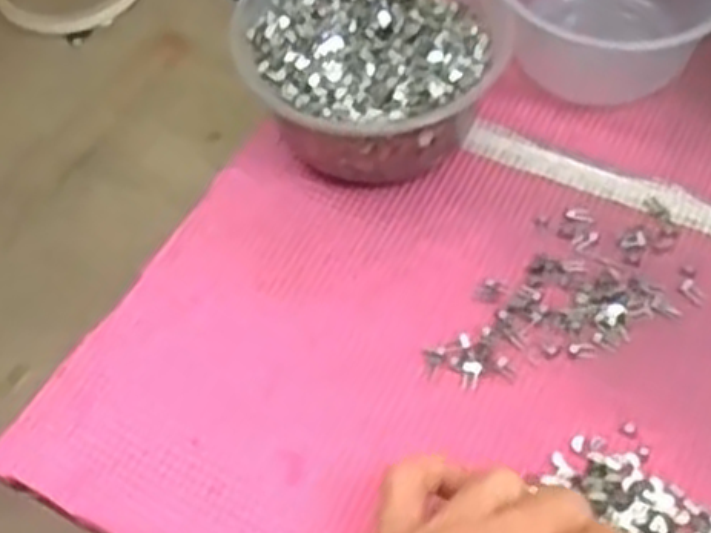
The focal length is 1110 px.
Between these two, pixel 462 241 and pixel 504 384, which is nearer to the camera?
pixel 504 384

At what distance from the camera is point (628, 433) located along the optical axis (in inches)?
16.00

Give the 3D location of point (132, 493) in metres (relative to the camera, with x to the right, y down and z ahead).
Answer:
(-0.080, 0.082, 0.404)

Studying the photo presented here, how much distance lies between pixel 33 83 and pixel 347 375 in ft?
0.781

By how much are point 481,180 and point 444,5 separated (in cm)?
8.2

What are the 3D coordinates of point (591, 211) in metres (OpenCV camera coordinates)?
(0.101, -0.024, 0.468)

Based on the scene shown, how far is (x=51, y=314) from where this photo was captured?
466mm

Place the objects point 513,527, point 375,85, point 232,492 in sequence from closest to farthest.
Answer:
point 513,527 < point 232,492 < point 375,85

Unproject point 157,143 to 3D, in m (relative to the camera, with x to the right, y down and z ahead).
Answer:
(-0.093, -0.058, 0.520)

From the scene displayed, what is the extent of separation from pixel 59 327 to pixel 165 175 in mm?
90

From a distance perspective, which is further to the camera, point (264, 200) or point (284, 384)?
point (264, 200)

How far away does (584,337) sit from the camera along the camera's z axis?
0.432 meters

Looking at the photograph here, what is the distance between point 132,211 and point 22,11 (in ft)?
0.514

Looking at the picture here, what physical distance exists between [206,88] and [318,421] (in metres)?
0.199

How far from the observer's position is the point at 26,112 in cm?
53.6

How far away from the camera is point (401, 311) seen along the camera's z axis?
44.6cm

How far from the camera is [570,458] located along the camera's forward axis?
402mm

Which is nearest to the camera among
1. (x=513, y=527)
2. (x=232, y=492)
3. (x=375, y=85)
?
(x=513, y=527)

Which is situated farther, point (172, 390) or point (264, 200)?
point (264, 200)

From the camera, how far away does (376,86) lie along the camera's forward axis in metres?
0.449

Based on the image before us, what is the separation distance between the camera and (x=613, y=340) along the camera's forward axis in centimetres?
43.1

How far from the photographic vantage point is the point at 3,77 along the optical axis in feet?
1.810

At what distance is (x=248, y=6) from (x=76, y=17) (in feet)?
0.497
